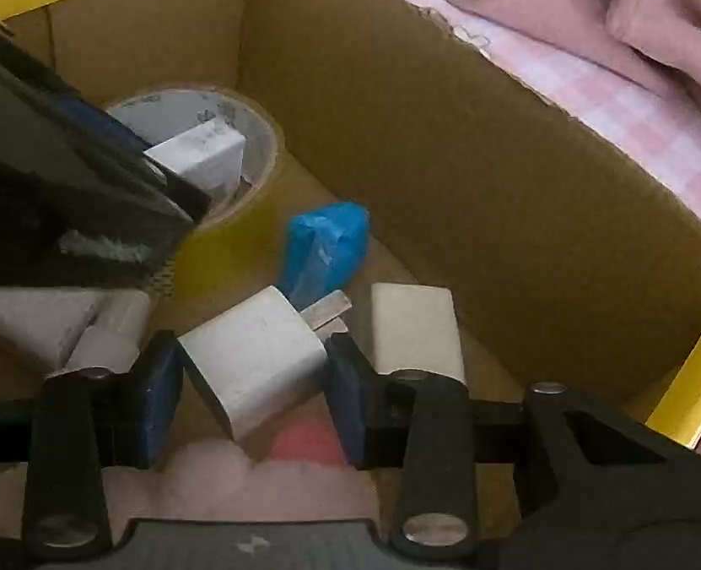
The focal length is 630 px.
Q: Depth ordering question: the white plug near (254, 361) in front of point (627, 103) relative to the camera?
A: Yes.
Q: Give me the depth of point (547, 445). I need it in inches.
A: 3.1
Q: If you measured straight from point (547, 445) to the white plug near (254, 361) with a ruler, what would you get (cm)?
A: 7.0
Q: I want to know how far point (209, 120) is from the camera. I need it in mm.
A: 254
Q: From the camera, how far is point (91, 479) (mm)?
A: 66
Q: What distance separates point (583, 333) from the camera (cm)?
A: 20.4
